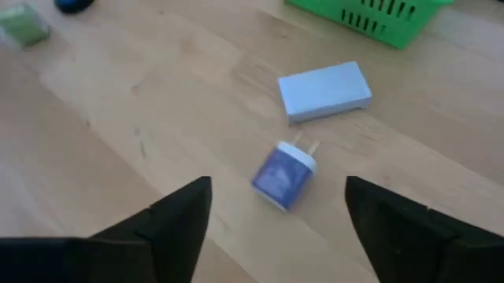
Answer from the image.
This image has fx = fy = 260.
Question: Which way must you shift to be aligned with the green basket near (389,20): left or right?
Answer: Right, that's it.

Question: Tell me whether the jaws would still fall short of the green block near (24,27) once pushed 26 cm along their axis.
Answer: No

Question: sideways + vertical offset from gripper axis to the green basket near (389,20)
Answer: To center the green basket near (389,20) on the tool axis, the gripper moves 9.0 cm to the right and 7.5 cm up.

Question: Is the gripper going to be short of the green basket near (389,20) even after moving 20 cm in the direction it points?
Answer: No

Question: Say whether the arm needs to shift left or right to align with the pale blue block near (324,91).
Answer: Right, judging by the image.

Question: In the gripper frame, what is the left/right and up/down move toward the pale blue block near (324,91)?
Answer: Shift 4.0 cm to the right and 2.6 cm up.

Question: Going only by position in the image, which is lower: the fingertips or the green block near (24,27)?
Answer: The fingertips are lower in the image.

